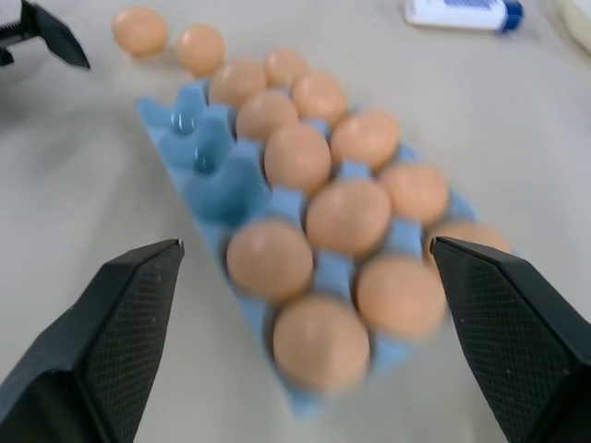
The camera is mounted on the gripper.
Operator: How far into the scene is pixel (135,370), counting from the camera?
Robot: 7 cm
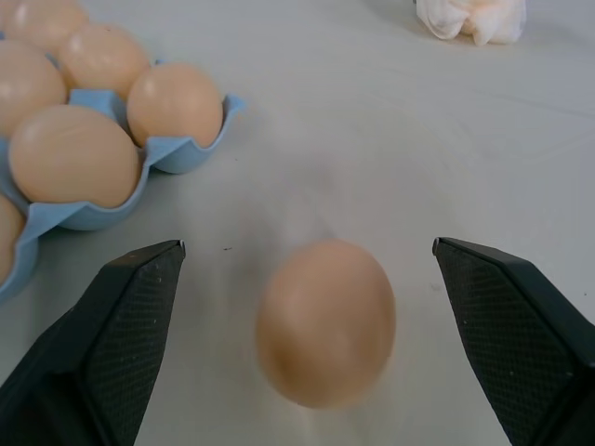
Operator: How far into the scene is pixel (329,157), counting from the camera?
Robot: 18 cm
